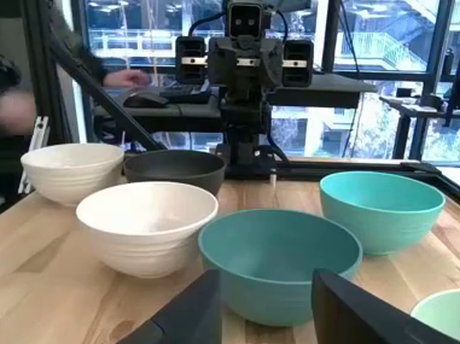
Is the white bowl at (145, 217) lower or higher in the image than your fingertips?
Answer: higher
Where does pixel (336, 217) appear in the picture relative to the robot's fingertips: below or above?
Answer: above
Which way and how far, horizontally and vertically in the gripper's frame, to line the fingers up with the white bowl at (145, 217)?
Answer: 12.3 cm to the left and 11.7 cm down
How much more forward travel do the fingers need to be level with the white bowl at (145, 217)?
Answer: roughly 36.8 cm
